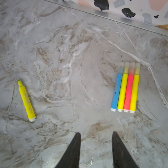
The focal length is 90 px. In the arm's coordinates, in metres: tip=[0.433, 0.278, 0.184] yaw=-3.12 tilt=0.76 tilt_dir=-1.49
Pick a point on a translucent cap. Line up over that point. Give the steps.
Translucent cap: pixel (131, 68)
Going straight down, the gripper lands at: (99, 121)
Gap right in the picture: about 0.093 m
Gap up in the picture: about 0.136 m
Picture right, in the arm's axes = (cos(yaw), sin(yaw)) = (cos(-3.12), sin(-3.12)) = (-1.000, -0.022)
Picture up, in the arm's axes = (-sin(yaw), cos(yaw)) = (0.022, -1.000)
Move = gap right * picture right + gap up * picture up = 0.093 * (-1.000, -0.022) + 0.136 * (0.022, -1.000) = (-0.090, -0.138) m
New position = tip + move = (0.433, 0.278) + (-0.090, -0.138) = (0.343, 0.140) m
Distance to move = sqrt((-0.090)^2 + (-0.138)^2) = 0.165 m
Lined up before the move (within 0.02 m)? 0.165 >= 0.02, so no
